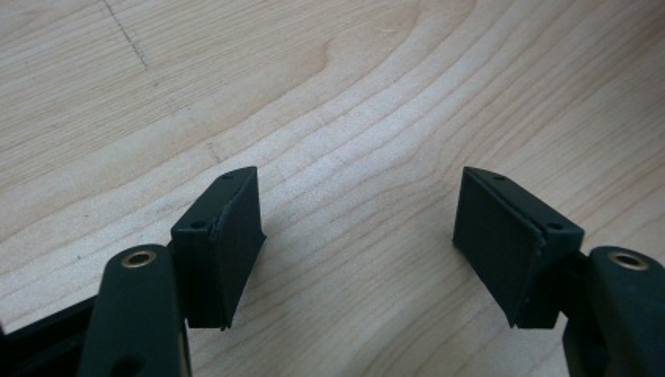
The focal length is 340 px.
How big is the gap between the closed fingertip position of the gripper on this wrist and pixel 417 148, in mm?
32

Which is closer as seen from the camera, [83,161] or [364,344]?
[364,344]

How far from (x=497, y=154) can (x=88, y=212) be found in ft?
0.461

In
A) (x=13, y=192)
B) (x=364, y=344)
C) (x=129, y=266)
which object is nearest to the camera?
(x=129, y=266)

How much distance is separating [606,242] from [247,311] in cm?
11.3

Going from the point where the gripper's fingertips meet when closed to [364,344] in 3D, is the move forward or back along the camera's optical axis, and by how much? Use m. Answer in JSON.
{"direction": "back", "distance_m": 0.021}

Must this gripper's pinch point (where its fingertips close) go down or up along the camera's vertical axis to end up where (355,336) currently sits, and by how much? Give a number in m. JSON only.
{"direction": "down", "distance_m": 0.033}

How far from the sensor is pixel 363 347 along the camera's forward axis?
0.092 m

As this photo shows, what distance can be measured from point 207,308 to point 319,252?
0.042 meters

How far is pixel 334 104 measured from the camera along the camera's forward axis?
0.432 feet

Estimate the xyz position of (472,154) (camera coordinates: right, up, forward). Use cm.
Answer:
(5.0, 1.2, 12.1)

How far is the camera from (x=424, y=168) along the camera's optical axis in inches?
4.66

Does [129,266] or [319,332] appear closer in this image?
[129,266]

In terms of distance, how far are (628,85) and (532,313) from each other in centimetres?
12.2

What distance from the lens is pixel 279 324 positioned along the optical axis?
0.095 m

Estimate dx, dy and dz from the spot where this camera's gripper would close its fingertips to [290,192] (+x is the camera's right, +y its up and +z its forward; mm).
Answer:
(-24, 6, 1)

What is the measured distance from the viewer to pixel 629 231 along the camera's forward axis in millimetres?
108

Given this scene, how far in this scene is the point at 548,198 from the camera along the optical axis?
113mm

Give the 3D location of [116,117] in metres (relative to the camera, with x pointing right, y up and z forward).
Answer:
(-0.082, 0.027, 0.129)

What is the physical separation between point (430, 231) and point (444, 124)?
4.3 cm

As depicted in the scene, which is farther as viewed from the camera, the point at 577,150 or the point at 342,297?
the point at 577,150

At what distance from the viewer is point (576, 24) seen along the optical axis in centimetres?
15.4

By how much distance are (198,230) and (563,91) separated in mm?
145

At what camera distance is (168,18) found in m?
0.156

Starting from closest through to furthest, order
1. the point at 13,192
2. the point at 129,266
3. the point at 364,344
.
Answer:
1. the point at 129,266
2. the point at 364,344
3. the point at 13,192

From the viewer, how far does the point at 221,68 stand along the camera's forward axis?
141 millimetres

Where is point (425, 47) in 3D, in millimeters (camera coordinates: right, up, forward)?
(40, 61, 147)
